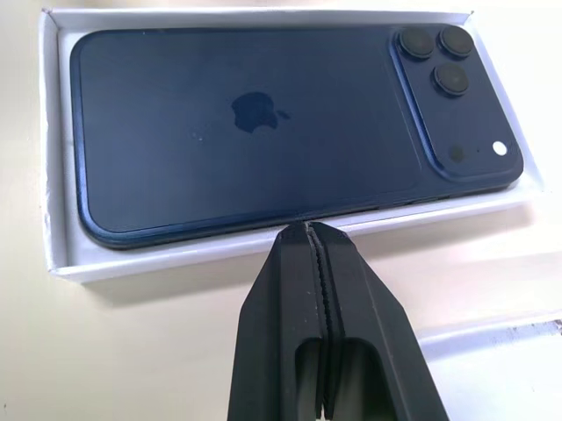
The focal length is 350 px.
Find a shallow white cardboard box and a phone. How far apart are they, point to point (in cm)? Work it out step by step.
Shallow white cardboard box: at (75, 258), depth ≈ 9.9 cm
Phone: at (212, 132), depth ≈ 11.1 cm
Difference across the image ≈ 5.4 cm
Depth difference = 11.1 - 9.9 = 1.2 cm
Total distance = √(difference across the image² + depth difference²) = √(5.4² + 1.2²) = 5.5 cm
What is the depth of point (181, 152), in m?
0.107
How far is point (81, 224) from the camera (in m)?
0.101
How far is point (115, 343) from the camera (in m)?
0.104
